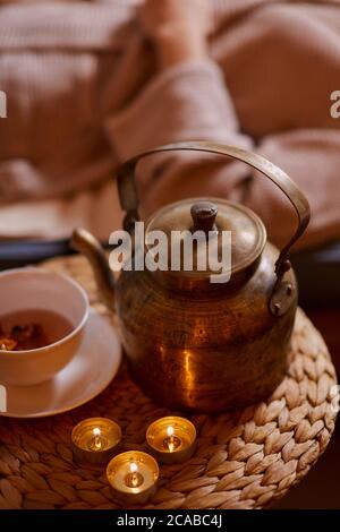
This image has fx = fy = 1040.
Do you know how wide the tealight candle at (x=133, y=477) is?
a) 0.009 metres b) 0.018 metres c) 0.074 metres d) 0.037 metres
d
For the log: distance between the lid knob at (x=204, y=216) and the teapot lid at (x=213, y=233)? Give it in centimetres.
1.9 centimetres
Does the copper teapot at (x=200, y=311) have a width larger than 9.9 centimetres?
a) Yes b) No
a
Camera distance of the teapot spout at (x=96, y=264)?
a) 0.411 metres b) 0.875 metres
b
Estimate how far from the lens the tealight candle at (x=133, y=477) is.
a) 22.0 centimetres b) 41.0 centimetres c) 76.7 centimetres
c
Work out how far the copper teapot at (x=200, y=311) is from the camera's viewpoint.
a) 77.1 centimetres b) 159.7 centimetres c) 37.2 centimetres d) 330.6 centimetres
a
